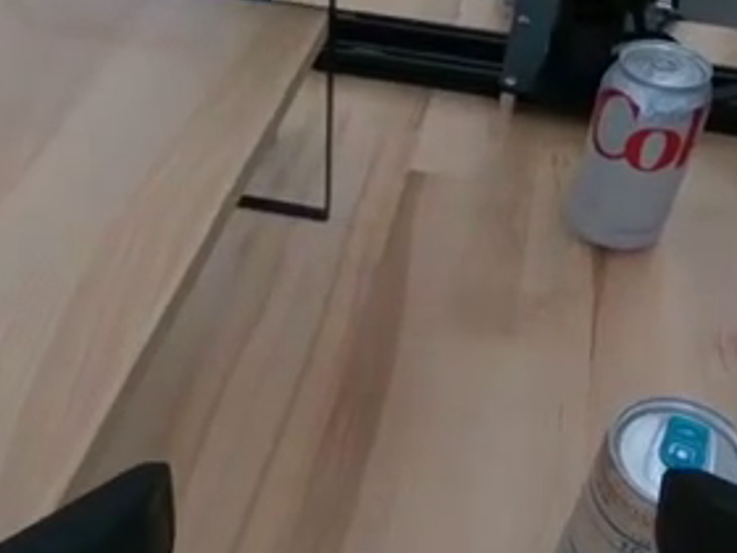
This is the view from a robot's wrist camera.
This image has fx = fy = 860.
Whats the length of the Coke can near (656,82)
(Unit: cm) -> The overall length of the Coke can near (656,82) works out to 13.0 centimeters.
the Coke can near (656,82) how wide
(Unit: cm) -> To fit around the Coke can near (656,82), the fingers should spread 6.2 centimeters.
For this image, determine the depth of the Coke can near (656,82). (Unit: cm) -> The Coke can near (656,82) lies at roughly 48.7 centimeters from the camera.
